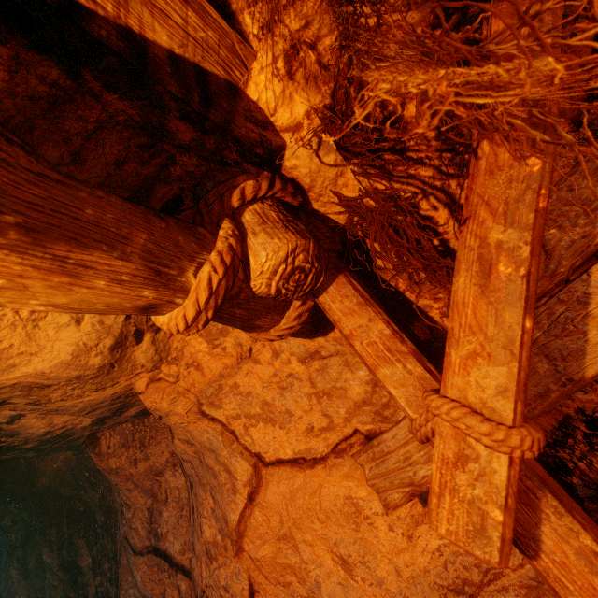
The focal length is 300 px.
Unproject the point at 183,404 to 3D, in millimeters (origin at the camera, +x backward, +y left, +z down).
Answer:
(-2092, 807, 735)

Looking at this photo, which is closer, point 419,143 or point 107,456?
point 419,143

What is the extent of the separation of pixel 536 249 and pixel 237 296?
0.92m

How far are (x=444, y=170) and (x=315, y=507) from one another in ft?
5.90

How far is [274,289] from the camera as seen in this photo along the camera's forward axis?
1098 millimetres

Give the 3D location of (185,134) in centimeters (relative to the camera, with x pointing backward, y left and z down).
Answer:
(-122, 46, -67)

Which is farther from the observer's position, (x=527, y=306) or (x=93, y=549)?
(x=93, y=549)

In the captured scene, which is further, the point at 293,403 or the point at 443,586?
the point at 293,403

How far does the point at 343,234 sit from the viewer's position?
1403 millimetres

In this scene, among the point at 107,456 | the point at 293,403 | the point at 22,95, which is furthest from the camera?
the point at 107,456

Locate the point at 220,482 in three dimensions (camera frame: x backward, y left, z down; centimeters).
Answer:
(-205, 54, 126)

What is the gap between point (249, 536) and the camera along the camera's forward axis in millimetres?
1810

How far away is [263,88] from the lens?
108 cm

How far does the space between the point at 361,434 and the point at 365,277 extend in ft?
2.79

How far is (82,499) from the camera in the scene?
3.60m

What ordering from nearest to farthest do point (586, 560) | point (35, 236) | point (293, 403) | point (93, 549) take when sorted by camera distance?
1. point (35, 236)
2. point (586, 560)
3. point (293, 403)
4. point (93, 549)

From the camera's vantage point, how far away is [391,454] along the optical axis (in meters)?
1.22

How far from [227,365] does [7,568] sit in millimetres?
6608

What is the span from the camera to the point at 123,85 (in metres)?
1.05

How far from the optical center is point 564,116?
1131 mm

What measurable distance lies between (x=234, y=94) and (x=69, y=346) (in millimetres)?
1654

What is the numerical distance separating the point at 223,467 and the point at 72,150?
1954mm

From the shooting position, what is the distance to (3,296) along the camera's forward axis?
2.37 feet
